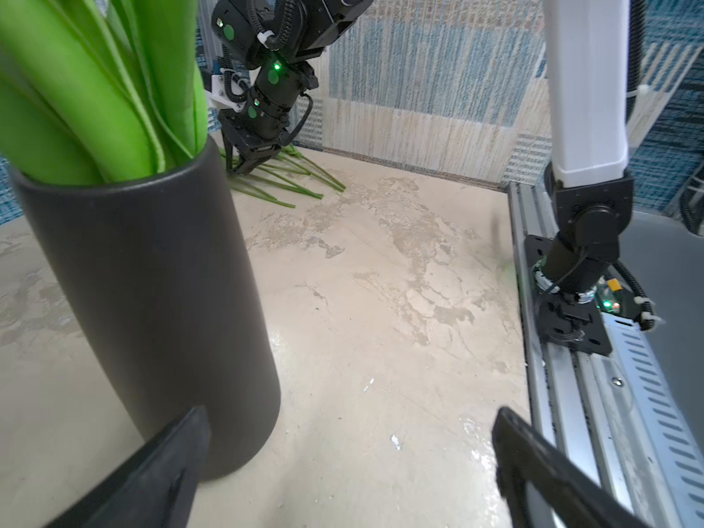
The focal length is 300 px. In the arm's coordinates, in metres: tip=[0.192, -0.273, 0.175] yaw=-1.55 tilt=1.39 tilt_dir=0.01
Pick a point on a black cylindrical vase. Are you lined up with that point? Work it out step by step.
Black cylindrical vase: pixel (144, 248)
Spot straight below the gripper: below the picture
Gap right in the picture ≈ -0.076 m
Gap up in the picture ≈ 0.049 m
Picture right, in the arm's axes = (cos(yaw), sin(yaw)) = (cos(-1.55), sin(-1.55)) = (0.021, -1.000)
Picture up, in the arm's axes = (-sin(yaw), cos(yaw)) = (1.000, 0.021)
Move = gap right · picture right + gap up · picture up = -0.076 · (0.021, -1.000) + 0.049 · (1.000, 0.021) = (0.047, 0.077) m
Target = tip + move = (0.192, -0.273) + (0.047, 0.077) = (0.239, -0.196) m
Length of the move = √(0.047² + 0.077²) = 0.090 m
Lined up (within 0.02 m)? 0.090 ≥ 0.02, so no
